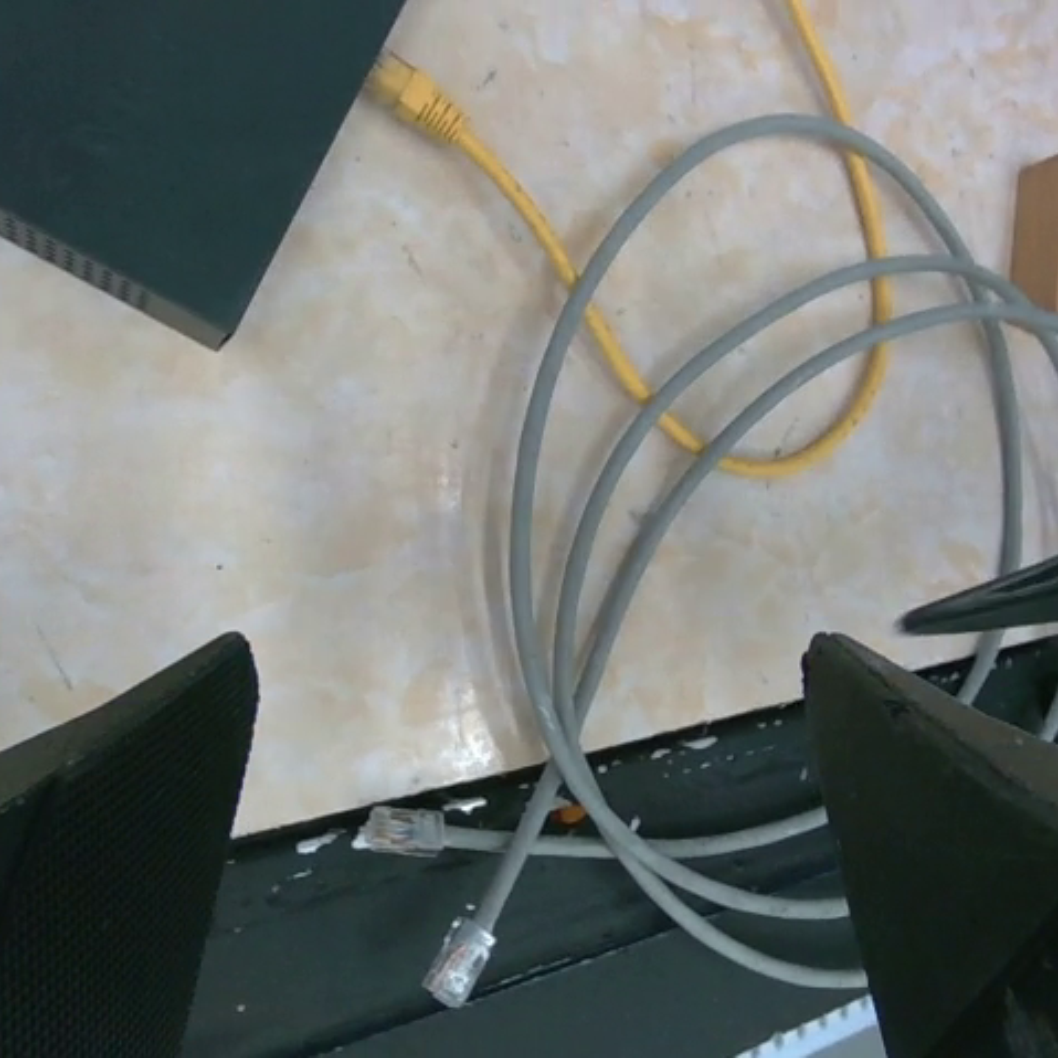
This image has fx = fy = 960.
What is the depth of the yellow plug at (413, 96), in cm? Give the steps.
True size ≈ 3.2 cm
Endpoints: (373, 70), (465, 131)
Size in pixels = sqrt((465 - 373)^2 + (131 - 70)^2) = 110 px
Depth = focal length * true size / size in pixels = 960 * 3.2 / 110 = 27.9 cm
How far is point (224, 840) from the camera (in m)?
0.13
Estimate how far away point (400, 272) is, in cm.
30.3
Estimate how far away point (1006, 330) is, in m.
0.43
